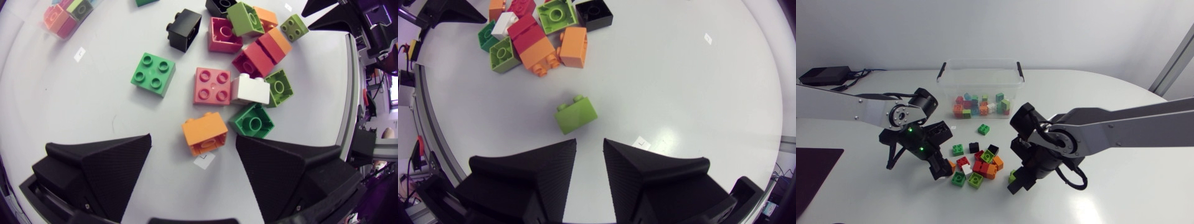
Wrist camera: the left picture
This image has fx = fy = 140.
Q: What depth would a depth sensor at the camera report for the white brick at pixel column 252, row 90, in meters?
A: 0.112 m.
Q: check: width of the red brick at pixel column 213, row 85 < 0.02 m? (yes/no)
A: No.
